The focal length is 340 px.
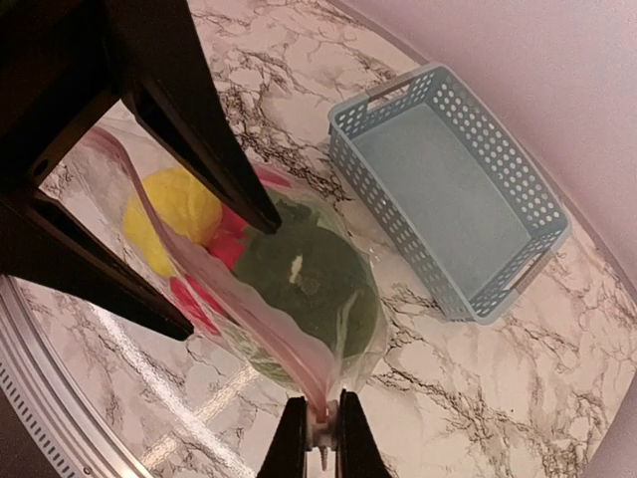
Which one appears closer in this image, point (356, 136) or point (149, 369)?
point (149, 369)

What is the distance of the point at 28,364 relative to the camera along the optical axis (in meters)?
0.33

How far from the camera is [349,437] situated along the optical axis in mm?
69

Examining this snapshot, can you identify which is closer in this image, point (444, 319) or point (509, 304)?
point (509, 304)

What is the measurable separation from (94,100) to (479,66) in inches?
22.11

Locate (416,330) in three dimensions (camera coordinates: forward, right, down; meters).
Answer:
(0.395, 0.129, 0.114)

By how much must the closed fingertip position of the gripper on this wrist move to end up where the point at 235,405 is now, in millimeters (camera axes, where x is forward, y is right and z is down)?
(260, -88, 142)

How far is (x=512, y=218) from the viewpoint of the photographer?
1.466ft

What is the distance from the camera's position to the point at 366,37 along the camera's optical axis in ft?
1.73

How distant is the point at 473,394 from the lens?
1.233 feet

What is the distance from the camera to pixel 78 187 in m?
0.41

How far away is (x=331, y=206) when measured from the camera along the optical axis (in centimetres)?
42.9

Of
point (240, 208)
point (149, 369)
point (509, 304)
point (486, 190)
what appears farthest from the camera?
point (486, 190)

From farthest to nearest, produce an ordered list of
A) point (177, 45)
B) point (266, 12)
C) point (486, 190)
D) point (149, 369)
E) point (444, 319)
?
point (266, 12) > point (486, 190) > point (444, 319) > point (149, 369) > point (177, 45)

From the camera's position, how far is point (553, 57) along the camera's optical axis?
0.35 m

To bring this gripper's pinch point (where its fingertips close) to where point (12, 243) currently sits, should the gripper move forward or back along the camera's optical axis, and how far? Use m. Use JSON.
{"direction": "back", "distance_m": 0.041}

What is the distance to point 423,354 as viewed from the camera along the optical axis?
38.8 cm

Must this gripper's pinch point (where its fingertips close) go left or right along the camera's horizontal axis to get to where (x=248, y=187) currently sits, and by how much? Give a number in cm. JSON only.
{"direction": "left", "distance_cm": 1.9}

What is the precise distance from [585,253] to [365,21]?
0.56 metres

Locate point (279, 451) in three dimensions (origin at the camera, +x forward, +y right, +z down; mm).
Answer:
(65, -7, 47)

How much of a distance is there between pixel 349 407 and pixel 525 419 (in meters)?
0.46

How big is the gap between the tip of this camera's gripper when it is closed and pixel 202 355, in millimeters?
313

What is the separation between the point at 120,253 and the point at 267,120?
26.6 centimetres

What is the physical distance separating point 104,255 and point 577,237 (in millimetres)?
625

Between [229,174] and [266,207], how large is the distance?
15 millimetres

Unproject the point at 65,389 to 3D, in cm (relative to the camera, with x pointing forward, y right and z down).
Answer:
(33.3, -31.6, 19.7)

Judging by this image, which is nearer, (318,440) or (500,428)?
(318,440)
